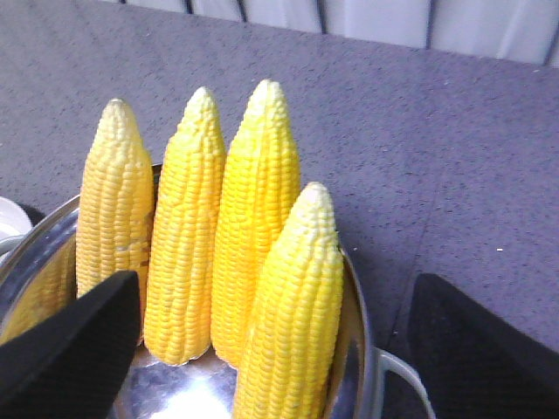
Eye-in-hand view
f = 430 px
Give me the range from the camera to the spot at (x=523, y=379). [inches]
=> Approximately 2.8 inches.
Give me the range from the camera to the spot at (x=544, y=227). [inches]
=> Approximately 14.7 inches.
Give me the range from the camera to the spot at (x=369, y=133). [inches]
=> Approximately 18.1 inches.
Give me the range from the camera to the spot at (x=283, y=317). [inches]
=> Approximately 8.1 inches.
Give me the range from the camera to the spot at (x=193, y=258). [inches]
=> Approximately 10.4 inches.
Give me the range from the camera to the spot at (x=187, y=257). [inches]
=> Approximately 10.4 inches.
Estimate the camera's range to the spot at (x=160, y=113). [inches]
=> Close to 21.0 inches.
